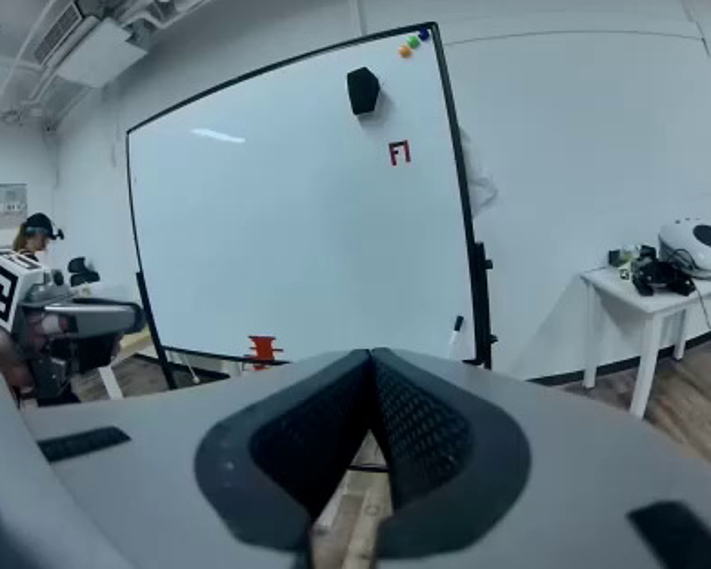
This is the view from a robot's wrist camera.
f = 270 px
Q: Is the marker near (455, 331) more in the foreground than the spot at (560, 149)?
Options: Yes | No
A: Yes
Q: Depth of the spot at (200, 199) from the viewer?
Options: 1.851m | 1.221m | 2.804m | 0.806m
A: 0.806m
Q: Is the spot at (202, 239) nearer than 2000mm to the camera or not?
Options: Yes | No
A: Yes
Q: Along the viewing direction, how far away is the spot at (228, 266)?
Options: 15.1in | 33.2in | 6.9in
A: 33.2in
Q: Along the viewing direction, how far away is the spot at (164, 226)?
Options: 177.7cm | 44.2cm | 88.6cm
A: 88.6cm
